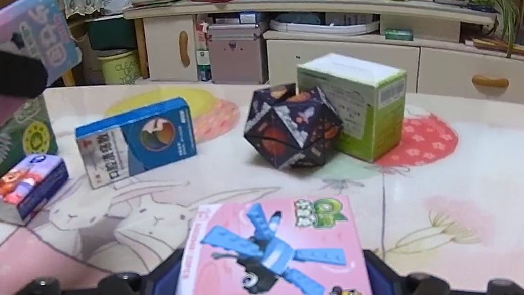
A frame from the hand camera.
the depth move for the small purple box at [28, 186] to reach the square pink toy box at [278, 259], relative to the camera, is closer
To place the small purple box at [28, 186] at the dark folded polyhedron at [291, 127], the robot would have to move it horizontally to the right in the image.
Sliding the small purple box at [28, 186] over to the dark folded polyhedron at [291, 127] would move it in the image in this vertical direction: up.
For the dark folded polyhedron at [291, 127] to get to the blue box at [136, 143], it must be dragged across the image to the left.
